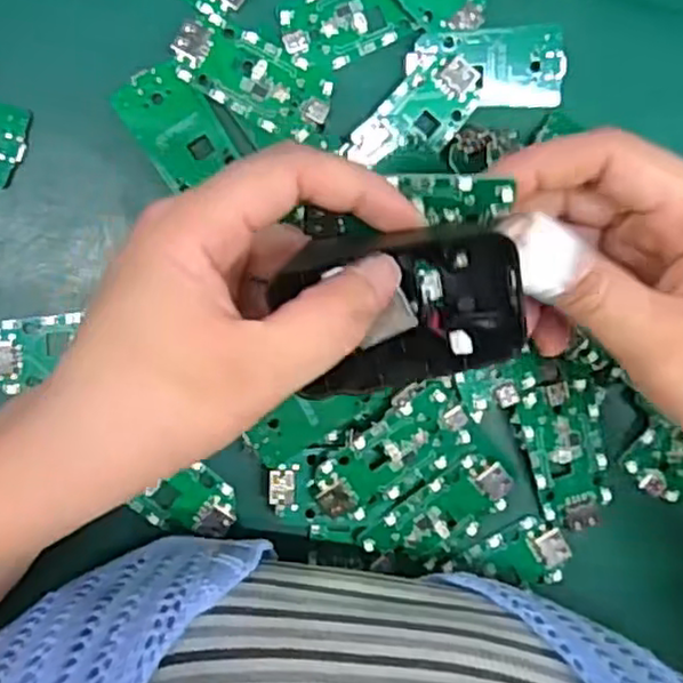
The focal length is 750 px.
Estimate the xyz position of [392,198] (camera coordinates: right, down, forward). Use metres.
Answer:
(0.014, -0.042, 0.218)

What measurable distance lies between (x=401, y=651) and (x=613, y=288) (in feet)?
0.41

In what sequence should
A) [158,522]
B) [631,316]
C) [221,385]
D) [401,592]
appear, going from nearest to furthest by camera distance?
[221,385]
[631,316]
[401,592]
[158,522]

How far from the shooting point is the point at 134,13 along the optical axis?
27.6 cm

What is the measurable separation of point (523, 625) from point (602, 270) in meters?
0.12

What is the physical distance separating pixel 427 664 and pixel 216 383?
111 millimetres

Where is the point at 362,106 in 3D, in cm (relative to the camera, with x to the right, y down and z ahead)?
(0.8, -9.5, 29.8)

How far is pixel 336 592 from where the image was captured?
258 millimetres

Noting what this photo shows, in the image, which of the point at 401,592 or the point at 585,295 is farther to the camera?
the point at 401,592

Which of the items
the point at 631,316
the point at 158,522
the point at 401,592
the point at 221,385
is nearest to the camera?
the point at 221,385

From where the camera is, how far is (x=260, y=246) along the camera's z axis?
0.24 m

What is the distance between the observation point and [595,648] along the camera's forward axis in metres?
0.26

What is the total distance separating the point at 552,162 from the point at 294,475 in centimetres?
15.1

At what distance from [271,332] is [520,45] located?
181 millimetres

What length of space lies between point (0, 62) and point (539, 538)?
28.6cm

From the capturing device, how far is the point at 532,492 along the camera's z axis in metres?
0.33

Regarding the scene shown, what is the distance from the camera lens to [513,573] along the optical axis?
330mm

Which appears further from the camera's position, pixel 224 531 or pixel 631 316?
pixel 224 531

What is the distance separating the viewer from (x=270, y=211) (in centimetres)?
20.2

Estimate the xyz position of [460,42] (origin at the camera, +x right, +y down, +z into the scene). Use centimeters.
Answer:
(4.7, -11.9, 29.7)

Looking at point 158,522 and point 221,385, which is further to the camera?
point 158,522

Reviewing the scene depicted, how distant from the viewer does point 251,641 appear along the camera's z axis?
0.765 ft

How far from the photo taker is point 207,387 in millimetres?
189
